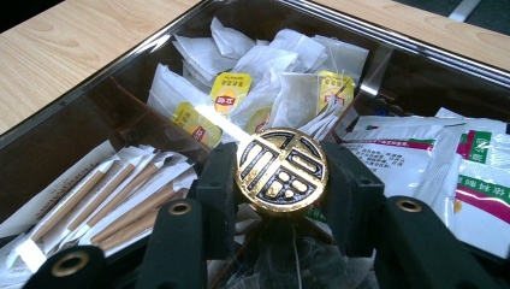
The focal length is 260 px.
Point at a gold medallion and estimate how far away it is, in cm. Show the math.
Position in the image: (282, 165)
Endpoints: (237, 171), (327, 171)
Size in the image = 327 − 237 = 90 px
Physical size ≈ 3.0 cm
Distance = focal length × physical size ÷ size in the image = 260 × 3.0 ÷ 90 = 8.7 cm
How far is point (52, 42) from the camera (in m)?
0.270
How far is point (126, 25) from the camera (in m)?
0.281
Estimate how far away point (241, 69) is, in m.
0.169
